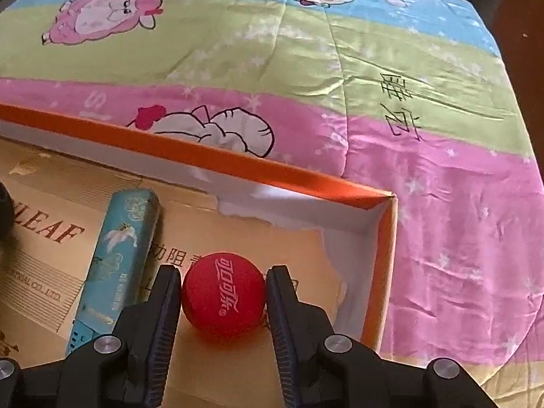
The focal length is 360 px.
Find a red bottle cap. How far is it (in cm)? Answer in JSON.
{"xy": [224, 300], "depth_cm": 11.2}
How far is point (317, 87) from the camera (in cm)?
21.3
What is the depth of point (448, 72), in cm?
22.5
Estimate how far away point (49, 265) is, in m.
0.147
